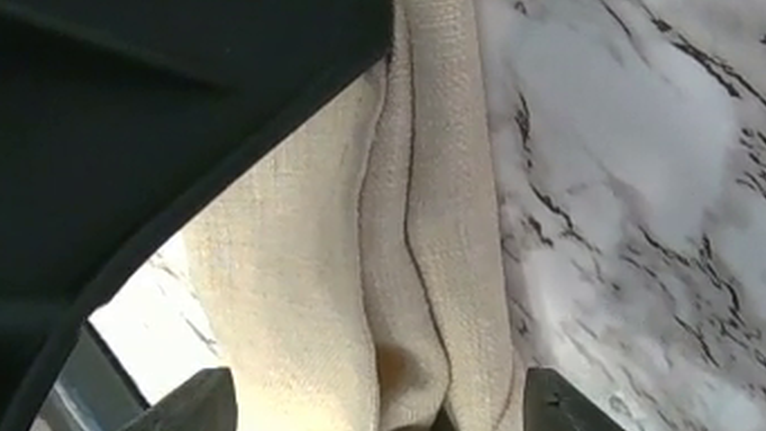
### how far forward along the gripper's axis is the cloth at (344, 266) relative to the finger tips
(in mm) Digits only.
32

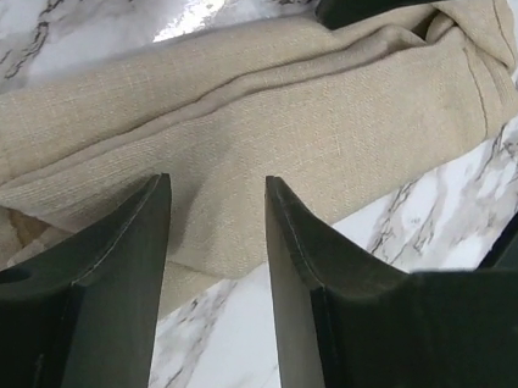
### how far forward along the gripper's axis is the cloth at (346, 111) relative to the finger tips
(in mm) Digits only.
46

